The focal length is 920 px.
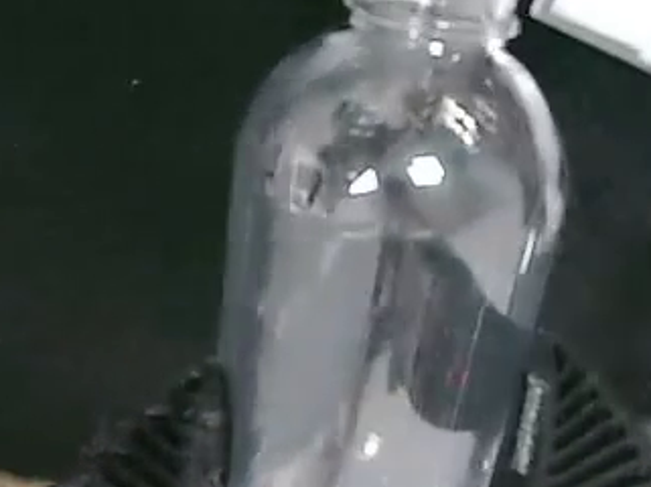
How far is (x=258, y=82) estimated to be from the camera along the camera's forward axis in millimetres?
144

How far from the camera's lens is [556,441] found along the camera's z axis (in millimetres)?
109

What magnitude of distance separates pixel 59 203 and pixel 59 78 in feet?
0.068

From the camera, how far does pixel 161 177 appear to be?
5.93 inches

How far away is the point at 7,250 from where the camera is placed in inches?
6.19

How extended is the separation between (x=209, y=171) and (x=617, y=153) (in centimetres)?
6.5

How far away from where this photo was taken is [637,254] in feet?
0.492

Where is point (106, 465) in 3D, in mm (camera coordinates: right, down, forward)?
(-25, 25, 106)

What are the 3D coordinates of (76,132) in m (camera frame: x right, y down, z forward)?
(-0.039, -0.017, 0.148)

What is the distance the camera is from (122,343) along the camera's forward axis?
16.4 cm

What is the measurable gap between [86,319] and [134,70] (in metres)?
0.045

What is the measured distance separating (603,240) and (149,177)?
0.246 feet

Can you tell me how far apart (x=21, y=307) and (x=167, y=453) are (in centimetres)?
6.3

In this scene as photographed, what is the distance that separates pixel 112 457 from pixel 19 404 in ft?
0.230

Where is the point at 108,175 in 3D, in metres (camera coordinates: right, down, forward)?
(-0.035, -0.011, 0.151)

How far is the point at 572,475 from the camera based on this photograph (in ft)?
0.337

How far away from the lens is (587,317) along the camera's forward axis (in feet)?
0.510

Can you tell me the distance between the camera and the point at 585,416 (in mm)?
112
